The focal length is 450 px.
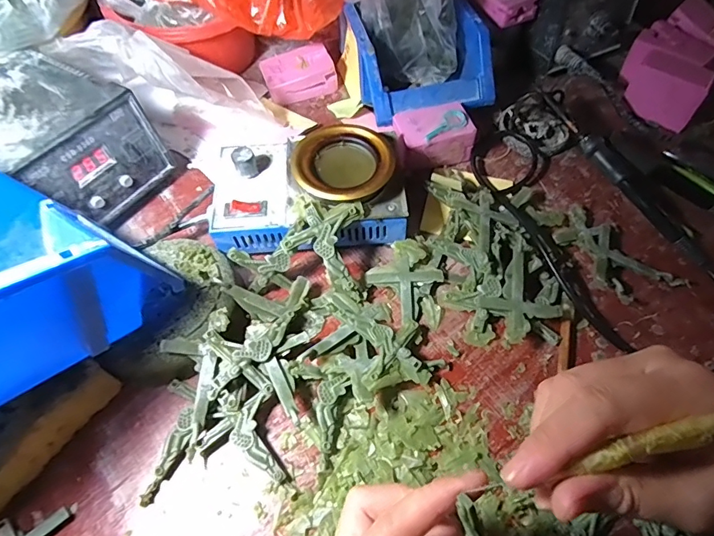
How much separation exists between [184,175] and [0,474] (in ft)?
0.85

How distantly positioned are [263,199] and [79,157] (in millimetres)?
134

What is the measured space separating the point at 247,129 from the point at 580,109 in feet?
1.15

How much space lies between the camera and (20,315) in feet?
0.79

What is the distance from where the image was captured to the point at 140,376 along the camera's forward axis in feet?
1.05

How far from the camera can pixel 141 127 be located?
382mm

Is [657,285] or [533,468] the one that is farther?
[657,285]

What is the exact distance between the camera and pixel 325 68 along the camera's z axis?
1.551 feet

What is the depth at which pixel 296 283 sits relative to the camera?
0.35m

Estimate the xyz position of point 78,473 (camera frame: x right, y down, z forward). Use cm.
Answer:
(-17.3, 12.9, 30.3)

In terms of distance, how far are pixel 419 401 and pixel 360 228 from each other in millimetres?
138

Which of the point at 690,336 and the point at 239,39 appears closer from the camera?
the point at 690,336

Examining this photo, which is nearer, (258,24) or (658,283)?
(658,283)

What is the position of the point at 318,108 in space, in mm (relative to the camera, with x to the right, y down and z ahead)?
(-39, -167, 479)

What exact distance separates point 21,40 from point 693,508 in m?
0.55

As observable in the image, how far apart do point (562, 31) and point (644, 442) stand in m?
0.43

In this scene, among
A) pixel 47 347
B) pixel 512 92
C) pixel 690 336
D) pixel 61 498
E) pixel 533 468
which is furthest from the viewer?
pixel 512 92

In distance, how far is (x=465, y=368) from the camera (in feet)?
1.06

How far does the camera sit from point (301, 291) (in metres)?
0.35

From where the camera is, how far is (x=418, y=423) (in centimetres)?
30.0

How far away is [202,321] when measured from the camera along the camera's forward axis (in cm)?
31.8

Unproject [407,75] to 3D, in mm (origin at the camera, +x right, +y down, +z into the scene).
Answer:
(53, -194, 453)

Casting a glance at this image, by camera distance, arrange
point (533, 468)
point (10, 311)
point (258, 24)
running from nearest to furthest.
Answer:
point (533, 468)
point (10, 311)
point (258, 24)
